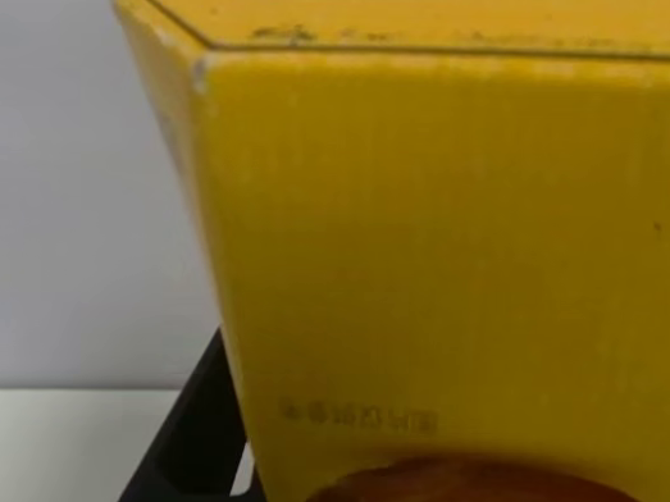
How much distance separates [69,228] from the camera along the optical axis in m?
0.28

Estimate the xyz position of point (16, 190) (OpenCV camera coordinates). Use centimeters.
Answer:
(-10.2, -2.0, 27.5)

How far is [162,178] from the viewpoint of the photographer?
265mm

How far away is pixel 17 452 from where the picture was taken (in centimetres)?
31.2

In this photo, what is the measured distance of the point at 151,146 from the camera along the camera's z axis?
0.26 meters

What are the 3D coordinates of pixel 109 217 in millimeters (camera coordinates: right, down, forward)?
(-73, -11, 278)

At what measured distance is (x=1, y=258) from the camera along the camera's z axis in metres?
0.29

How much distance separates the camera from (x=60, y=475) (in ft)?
0.99

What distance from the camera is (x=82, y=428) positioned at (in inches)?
12.54

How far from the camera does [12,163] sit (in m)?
0.27

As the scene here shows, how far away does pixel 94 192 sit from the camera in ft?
0.89

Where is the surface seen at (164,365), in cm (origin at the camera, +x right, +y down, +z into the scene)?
(-6.5, 4.4, 32.4)
